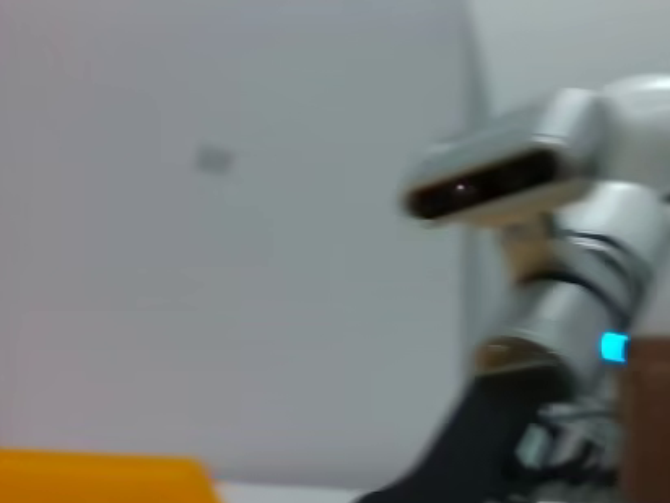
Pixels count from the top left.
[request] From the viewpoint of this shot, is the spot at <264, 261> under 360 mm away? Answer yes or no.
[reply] no
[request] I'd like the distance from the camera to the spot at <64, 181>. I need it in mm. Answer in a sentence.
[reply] In camera coordinates, the spot at <64, 181> has a depth of 820 mm.
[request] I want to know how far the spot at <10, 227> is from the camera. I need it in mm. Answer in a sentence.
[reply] In this image, the depth of the spot at <10, 227> is roughly 832 mm.
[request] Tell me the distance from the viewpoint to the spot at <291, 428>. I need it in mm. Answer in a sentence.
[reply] The distance from the camera to the spot at <291, 428> comes out to 827 mm.
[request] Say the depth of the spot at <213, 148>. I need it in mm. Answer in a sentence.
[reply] The estimated depth of the spot at <213, 148> from the camera is 799 mm.
